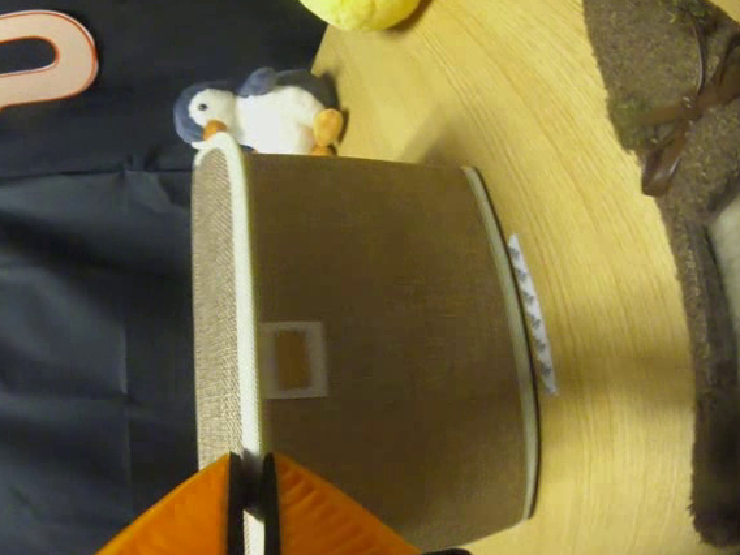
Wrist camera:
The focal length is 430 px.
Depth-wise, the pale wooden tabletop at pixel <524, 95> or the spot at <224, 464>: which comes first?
the spot at <224, 464>

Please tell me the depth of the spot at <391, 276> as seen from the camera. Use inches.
7.6 in

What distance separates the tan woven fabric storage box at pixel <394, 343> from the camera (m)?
0.184 m

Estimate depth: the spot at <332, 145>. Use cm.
52.2 cm

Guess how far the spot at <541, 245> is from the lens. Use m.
0.251 m

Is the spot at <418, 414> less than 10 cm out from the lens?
no

